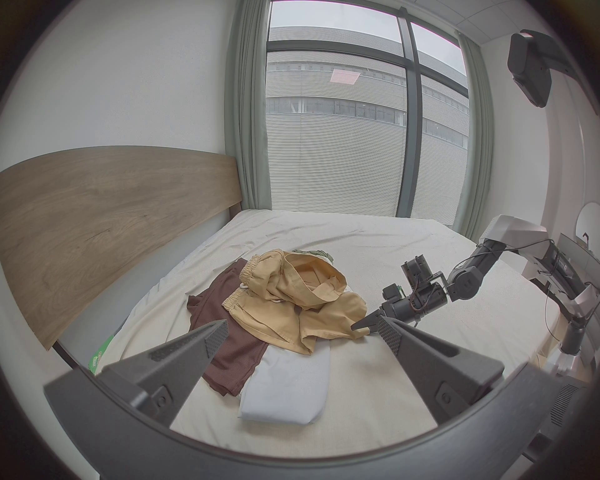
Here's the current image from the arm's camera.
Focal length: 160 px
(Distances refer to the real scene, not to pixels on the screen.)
Q1. How far is the point at (x=247, y=177) from the point at (x=418, y=289)? Round it. Reply in plain English.
A1. That's roughly 4 ft.

Q2. What distance is there between the point at (x=402, y=166) and the point at (x=303, y=185)? Round it. Reply in plain English.
A2. Just about 3 ft.

Q3. What's the distance to the point at (x=260, y=173) from the camera position? Round it. Reply in plain English.
A3. Roughly 4 ft.

